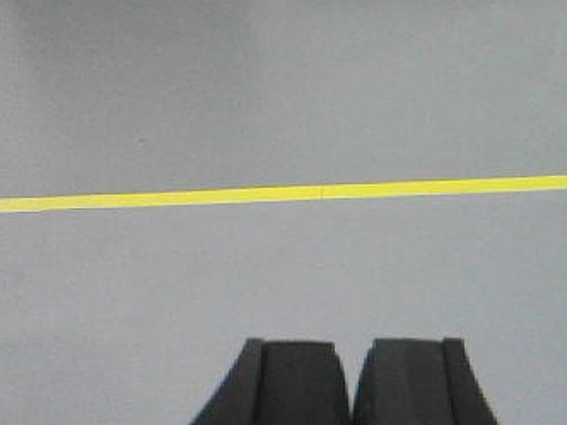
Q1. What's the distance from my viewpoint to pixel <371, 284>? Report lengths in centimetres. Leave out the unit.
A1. 152

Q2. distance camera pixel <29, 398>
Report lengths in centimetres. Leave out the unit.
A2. 139

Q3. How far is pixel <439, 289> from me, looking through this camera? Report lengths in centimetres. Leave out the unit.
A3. 149

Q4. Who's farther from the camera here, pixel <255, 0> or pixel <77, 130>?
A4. pixel <255, 0>

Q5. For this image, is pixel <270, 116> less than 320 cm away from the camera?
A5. yes

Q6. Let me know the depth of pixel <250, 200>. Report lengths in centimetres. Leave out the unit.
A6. 180

